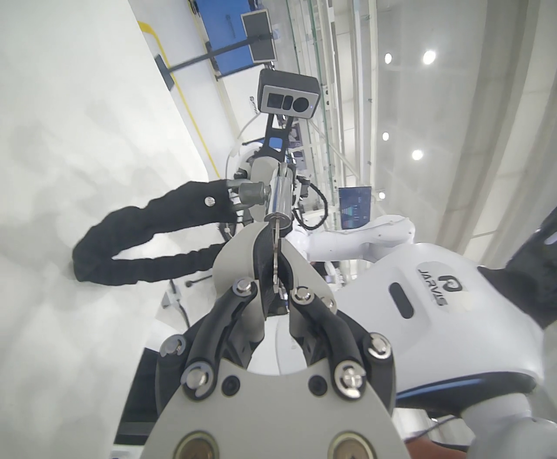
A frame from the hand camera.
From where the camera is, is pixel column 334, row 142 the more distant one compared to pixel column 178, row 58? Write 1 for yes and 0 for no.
1

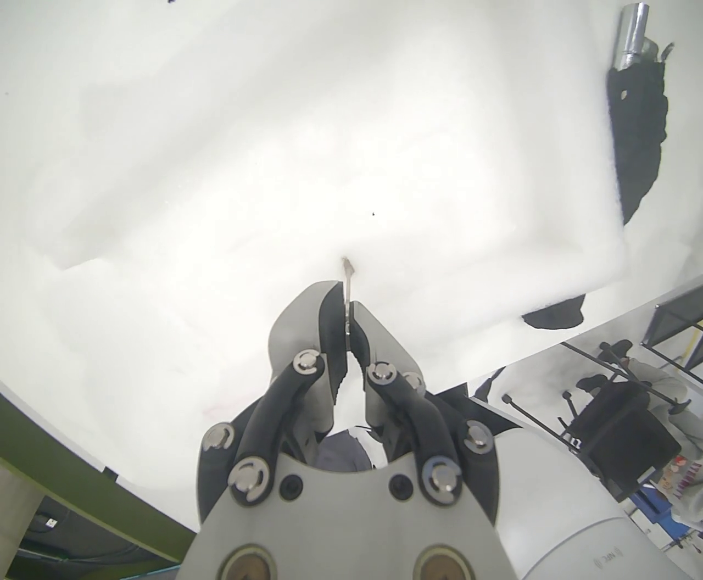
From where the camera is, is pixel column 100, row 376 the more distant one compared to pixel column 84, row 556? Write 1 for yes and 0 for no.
0

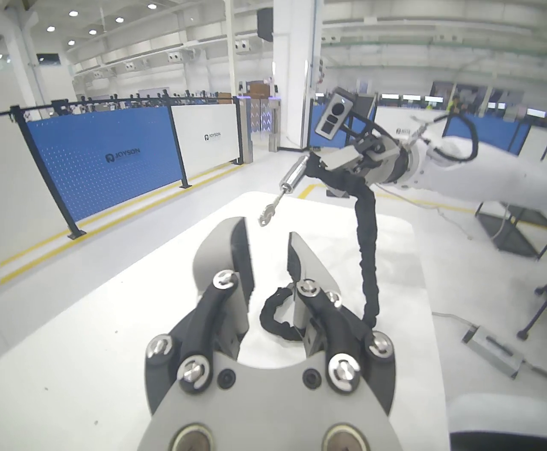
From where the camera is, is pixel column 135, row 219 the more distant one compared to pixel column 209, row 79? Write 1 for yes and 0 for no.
0

